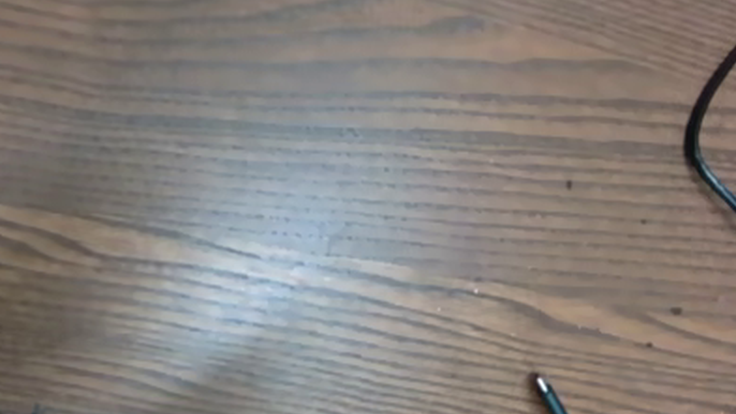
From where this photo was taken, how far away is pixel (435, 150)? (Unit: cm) 27.2 cm.
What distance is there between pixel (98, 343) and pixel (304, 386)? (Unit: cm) 8.1 cm.
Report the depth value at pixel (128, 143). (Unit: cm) 22.7 cm.
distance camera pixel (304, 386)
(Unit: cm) 23.8 cm.
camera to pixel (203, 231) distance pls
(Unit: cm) 23.2 cm.
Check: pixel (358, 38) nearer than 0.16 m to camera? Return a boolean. False
